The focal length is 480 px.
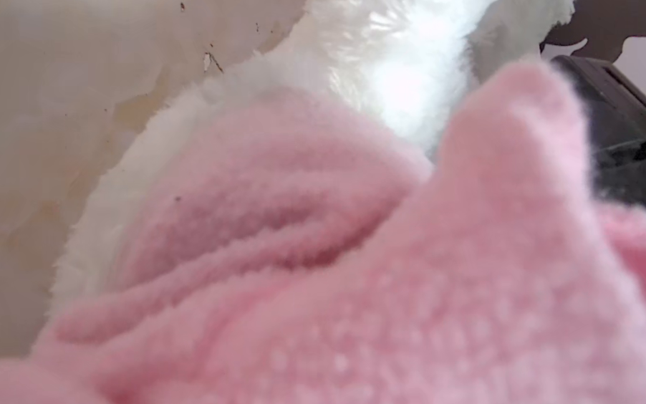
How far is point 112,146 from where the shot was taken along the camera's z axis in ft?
0.498

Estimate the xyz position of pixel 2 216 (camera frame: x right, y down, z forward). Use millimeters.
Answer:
(-90, 4, 123)

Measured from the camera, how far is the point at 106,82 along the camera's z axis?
0.494 ft

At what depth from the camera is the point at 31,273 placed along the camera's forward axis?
12.9cm

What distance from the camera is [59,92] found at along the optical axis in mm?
137

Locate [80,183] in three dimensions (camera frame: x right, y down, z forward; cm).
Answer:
(-7.7, -0.6, 14.2)

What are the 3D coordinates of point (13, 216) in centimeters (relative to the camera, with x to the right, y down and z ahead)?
(-8.8, 0.4, 12.6)

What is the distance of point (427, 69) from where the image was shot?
143 millimetres

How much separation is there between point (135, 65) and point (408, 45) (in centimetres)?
9.1

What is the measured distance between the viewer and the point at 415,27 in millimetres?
134

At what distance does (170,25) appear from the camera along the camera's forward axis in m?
0.173

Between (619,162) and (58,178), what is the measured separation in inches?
6.55

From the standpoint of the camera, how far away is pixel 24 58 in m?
0.129

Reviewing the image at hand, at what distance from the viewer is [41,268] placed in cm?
13.1
